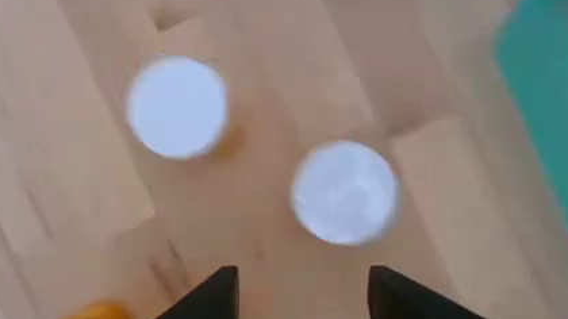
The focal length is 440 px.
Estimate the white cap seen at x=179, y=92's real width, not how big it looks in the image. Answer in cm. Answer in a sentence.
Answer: A grasp on the white cap seen at x=179, y=92 requires a jaw opening of about 4.5 cm.
